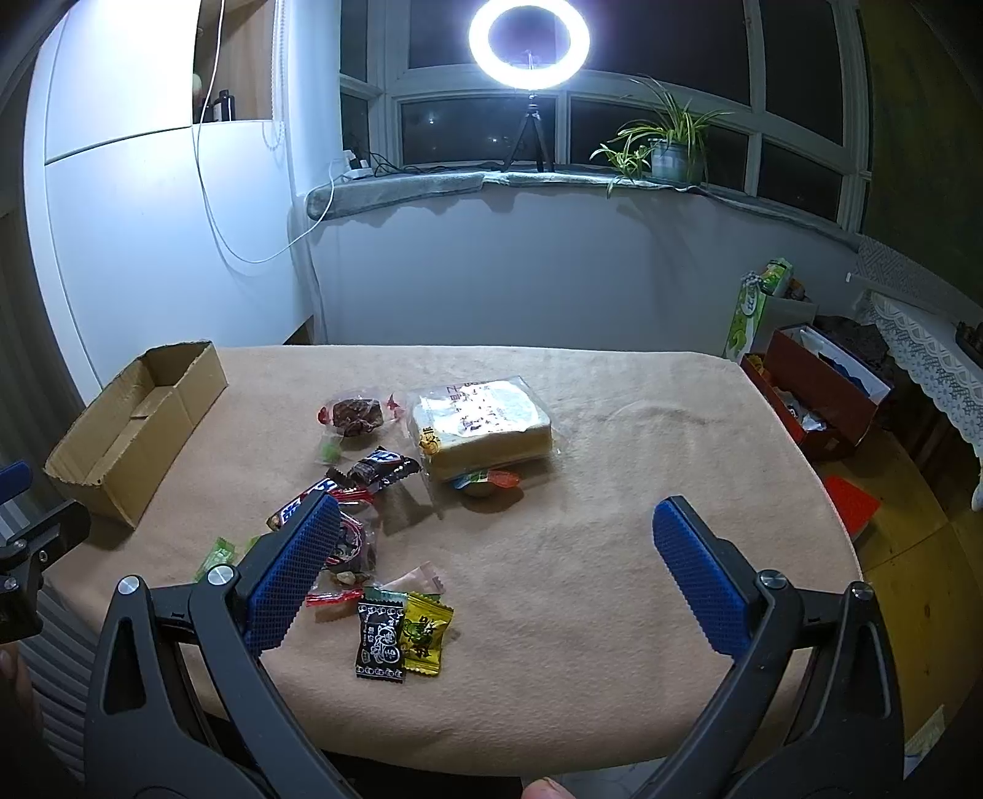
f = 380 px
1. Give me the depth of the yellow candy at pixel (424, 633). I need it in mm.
181 millimeters.
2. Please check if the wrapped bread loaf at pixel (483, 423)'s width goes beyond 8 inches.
No.
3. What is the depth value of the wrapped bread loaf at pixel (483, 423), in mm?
291 millimeters.
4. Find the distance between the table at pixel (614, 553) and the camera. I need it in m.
0.233 meters.
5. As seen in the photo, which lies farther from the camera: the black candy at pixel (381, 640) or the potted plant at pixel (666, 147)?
The potted plant.
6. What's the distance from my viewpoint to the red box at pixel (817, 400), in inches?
22.5 inches.
